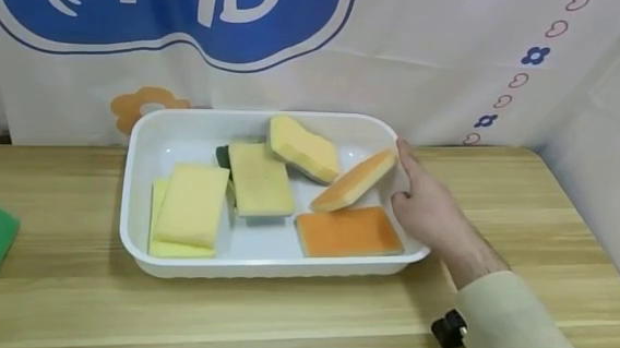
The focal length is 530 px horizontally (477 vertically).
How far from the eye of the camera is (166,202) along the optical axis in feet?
2.059

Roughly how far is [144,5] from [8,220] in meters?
0.316

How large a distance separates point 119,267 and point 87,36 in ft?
0.959

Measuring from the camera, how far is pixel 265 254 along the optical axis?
2.070ft

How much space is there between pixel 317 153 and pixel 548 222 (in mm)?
332

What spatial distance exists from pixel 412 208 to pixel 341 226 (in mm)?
97

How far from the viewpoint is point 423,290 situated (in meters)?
0.656

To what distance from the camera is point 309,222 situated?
67.4cm

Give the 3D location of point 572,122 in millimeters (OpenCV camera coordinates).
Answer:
(391, -89, 840)

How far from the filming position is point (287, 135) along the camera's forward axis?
0.672 m

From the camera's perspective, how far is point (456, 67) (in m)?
0.717

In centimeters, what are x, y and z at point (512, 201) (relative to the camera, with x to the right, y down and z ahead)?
(27.7, 4.0, 78.1)

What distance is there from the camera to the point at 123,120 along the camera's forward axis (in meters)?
0.667

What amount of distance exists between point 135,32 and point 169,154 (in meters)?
0.193

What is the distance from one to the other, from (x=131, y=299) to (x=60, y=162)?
9.40 inches

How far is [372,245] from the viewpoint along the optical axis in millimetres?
669

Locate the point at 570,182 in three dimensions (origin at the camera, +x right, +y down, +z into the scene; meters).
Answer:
(0.381, 0.010, 0.841)

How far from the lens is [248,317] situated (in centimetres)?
59.8
